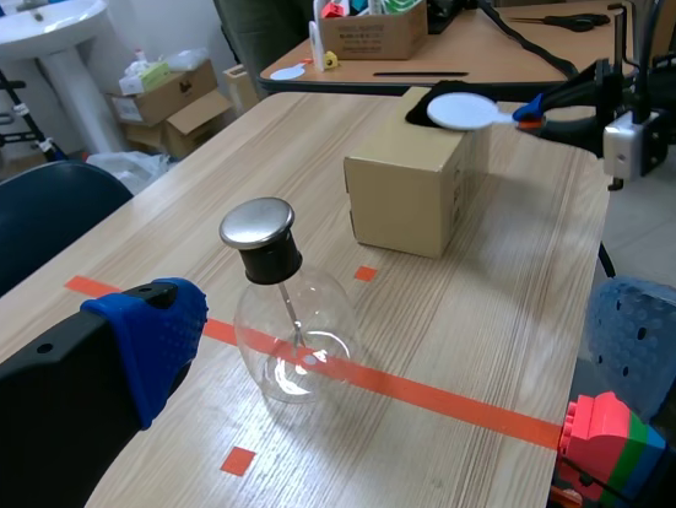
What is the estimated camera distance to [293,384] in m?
0.37

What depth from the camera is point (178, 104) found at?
7.454 ft

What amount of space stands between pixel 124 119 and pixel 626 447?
95.77 inches

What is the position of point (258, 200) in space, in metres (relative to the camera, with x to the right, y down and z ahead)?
(-0.054, -0.036, 0.333)

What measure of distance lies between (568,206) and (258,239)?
375 millimetres

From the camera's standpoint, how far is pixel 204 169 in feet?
2.38

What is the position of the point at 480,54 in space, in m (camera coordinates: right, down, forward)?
(0.264, -0.369, 0.897)

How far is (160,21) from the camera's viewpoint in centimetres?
231.6

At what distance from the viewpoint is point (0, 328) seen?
522 millimetres

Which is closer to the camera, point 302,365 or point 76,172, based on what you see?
point 302,365

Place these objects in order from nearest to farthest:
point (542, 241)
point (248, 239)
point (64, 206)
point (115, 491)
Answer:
1. point (248, 239)
2. point (115, 491)
3. point (542, 241)
4. point (64, 206)

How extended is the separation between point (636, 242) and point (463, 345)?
4.703 feet

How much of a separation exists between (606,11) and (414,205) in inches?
32.06

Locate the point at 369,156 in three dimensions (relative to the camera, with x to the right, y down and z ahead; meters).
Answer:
(0.031, -0.092, 0.462)

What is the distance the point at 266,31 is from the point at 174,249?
102.0cm

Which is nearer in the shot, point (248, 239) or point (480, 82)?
point (248, 239)

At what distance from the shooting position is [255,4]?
4.455 feet

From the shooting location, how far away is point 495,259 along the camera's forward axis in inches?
18.66

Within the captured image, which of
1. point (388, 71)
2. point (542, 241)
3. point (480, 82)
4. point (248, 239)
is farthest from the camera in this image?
point (388, 71)

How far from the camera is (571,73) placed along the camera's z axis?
75.0cm

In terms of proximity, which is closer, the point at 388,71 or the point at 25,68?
the point at 388,71

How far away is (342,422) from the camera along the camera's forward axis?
1.188 feet

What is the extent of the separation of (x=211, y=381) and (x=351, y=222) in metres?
0.21
